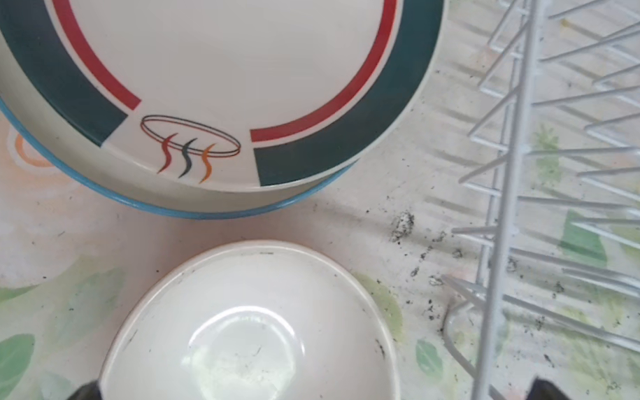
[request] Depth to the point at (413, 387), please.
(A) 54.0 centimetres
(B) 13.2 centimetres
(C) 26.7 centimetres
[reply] (C) 26.7 centimetres
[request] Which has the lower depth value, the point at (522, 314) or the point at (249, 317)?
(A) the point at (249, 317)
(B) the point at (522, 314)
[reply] (A) the point at (249, 317)
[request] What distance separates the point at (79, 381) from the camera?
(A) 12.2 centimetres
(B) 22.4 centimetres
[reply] (B) 22.4 centimetres
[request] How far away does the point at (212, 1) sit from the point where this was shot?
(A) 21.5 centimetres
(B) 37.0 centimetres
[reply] (A) 21.5 centimetres
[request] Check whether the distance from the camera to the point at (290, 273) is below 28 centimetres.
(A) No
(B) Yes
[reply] (B) Yes
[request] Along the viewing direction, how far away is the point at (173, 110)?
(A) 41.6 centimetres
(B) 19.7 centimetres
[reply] (B) 19.7 centimetres
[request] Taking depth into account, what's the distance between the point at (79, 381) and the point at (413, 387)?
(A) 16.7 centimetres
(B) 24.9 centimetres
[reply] (A) 16.7 centimetres
